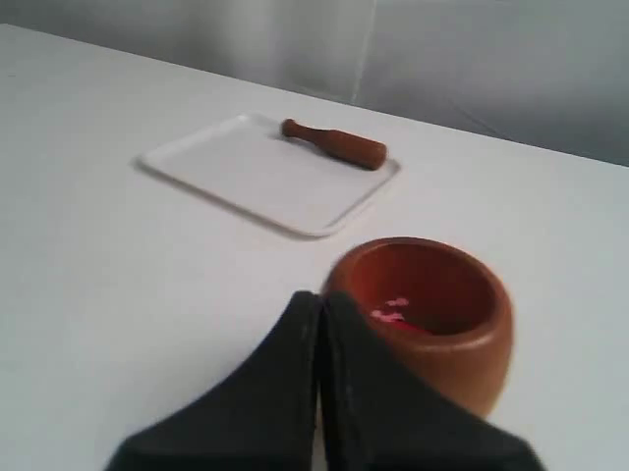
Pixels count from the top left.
Along the camera's viewing axis, the surface at (546, 89) is 69.6 cm out.
The camera is separated from the surface at (311, 129) by 62.0 cm.
With the surface at (606, 364) set to zero depth, the surface at (314, 174) sits at 21.2 cm.
From where the picture was taken, the surface at (24, 277) is about 38.5 cm away.
